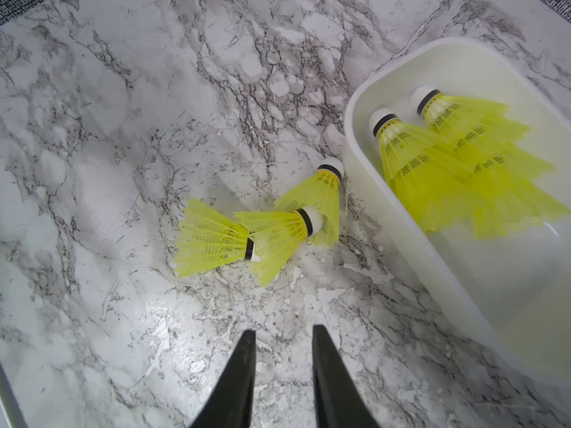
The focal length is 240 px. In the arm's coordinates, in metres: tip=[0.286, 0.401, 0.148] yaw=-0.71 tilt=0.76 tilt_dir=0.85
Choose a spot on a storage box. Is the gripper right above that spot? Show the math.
Storage box: at (561, 296)
Spot straight below the gripper: (282, 311)
Offset right in the picture ≈ 0.262 m
Offset up in the picture ≈ 0.014 m
Picture right, in the arm's axes = (cos(yaw), sin(yaw)) = (cos(-0.71), sin(-0.71)) = (0.758, -0.652)
Picture up, in the arm's axes = (-sin(yaw), cos(yaw)) = (0.652, 0.758)
Move = offset right × picture right + offset up × picture up = 0.262 × (0.758, -0.652) + 0.014 × (0.652, 0.758) = (0.208, -0.160) m
Goal = tip + move = (0.286, 0.401) + (0.208, -0.160) = (0.494, 0.241) m
Length of the move = √(0.208² + (-0.160)²) = 0.262 m
Lined up (within 0.02 m)? 0.262 ≥ 0.02, so no
